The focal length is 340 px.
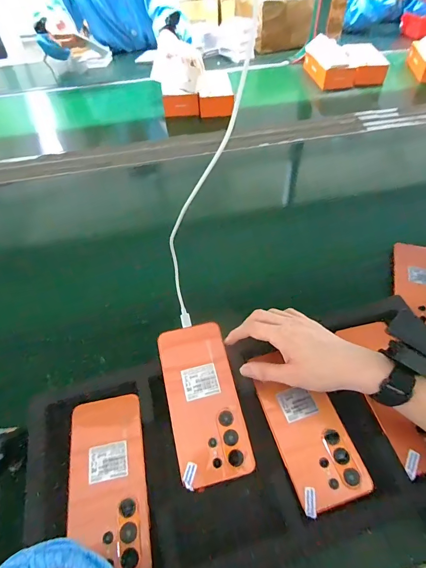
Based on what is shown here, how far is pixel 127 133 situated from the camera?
145.0 centimetres

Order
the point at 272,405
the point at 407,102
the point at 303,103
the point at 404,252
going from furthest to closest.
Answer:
1. the point at 303,103
2. the point at 407,102
3. the point at 404,252
4. the point at 272,405

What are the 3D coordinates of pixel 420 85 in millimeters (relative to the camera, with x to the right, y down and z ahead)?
(649, -620, 1052)

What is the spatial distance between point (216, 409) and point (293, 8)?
52.64 inches

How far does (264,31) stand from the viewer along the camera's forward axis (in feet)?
3.878

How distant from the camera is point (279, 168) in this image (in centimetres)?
157.5

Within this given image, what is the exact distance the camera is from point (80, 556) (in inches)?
8.47

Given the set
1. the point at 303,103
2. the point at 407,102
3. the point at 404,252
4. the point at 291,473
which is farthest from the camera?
the point at 303,103

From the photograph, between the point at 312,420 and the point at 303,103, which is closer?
the point at 312,420

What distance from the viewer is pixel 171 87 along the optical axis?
916mm

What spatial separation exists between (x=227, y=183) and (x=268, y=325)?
136.8 cm

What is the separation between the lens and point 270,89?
49.82 inches

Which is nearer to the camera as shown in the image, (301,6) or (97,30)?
(301,6)

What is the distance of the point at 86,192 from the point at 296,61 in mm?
905

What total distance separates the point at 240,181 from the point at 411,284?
1.240 m

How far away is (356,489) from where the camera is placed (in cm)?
33.4

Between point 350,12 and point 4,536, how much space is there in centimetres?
183.1

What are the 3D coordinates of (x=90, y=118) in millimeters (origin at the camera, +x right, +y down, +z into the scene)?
(-492, -666, 1352)

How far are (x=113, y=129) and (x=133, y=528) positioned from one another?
146.3cm

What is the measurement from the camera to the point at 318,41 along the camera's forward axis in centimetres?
108.0

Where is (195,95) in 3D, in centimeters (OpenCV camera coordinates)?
(-4.8, -51.3, 91.6)

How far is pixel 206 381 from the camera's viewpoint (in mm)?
391
